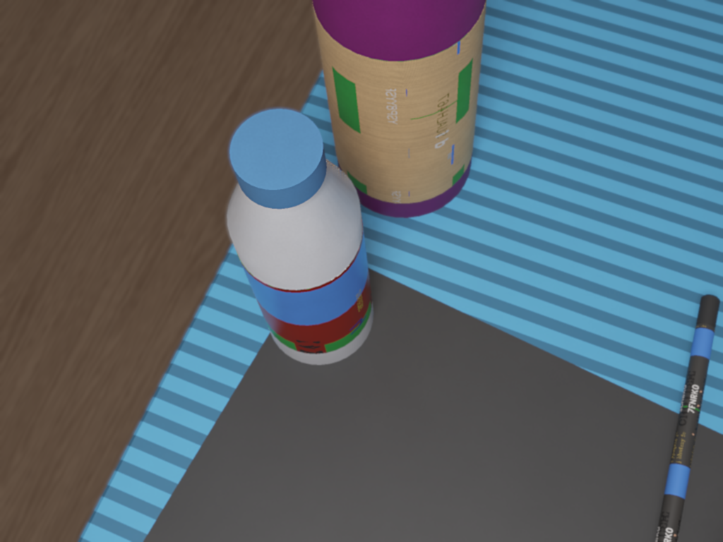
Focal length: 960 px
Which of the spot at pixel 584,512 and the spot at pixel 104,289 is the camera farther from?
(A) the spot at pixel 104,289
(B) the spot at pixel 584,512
A
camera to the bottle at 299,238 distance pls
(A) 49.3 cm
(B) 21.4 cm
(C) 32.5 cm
C
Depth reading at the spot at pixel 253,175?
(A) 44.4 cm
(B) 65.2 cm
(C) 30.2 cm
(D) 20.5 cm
C
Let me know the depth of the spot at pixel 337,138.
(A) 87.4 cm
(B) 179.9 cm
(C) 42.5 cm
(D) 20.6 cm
C
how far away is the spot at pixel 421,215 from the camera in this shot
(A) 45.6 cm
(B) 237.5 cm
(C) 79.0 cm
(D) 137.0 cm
A
